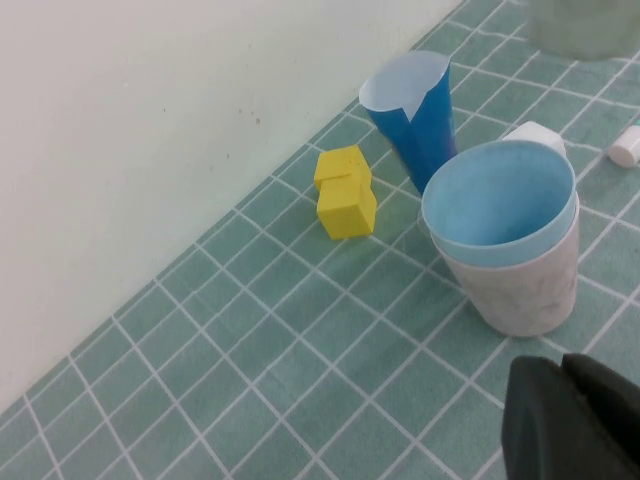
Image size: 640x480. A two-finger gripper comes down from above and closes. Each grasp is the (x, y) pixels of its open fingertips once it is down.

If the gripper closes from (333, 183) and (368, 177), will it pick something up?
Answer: No

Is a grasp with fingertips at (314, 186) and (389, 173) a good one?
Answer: Yes

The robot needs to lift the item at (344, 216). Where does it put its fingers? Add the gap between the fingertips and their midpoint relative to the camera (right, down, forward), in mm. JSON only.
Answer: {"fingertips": [[315, 209], [387, 191]], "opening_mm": 66, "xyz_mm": [24, -39, 518]}

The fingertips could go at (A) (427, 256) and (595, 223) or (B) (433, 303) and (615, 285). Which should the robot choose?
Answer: A

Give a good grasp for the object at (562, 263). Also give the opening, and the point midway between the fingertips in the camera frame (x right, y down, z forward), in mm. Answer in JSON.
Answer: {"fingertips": [[426, 247], [590, 203]], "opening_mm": 90, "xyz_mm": [102, -11, 342]}

